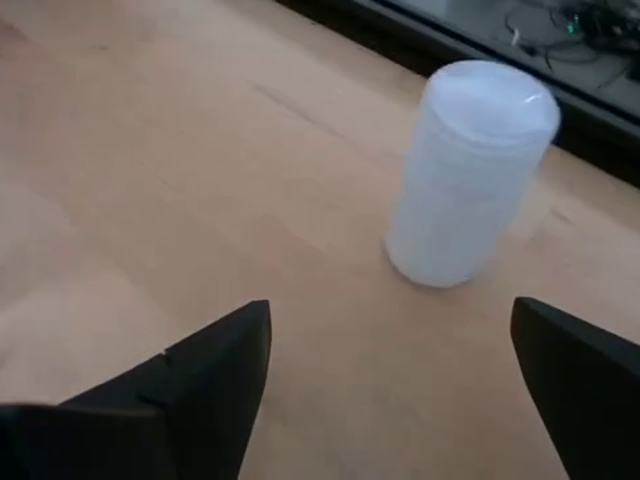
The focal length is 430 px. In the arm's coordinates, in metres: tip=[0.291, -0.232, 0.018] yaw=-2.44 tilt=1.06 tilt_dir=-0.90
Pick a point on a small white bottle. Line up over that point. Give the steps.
Small white bottle: at (471, 172)
Spot straight below the gripper: (383, 352)
Gap right in the picture ≈ 0.015 m
Gap up in the picture ≈ 0.021 m
Picture right, in the arm's axes = (cos(yaw), sin(yaw)) = (cos(-2.44), sin(-2.44)) = (-0.764, -0.645)
Picture up, in the arm's axes = (-sin(yaw), cos(yaw)) = (0.645, -0.764)
Move = gap right × picture right + gap up × picture up = 0.015 × (-0.764, -0.645) + 0.021 × (0.645, -0.764) = (0.002, -0.026) m
Target = tip + move = (0.291, -0.232) + (0.002, -0.026) = (0.293, -0.258) m
Length of the move = √(0.002² + (-0.026)²) = 0.026 m
Lined up already (within 0.02 m)? 0.026 ≥ 0.02, so no
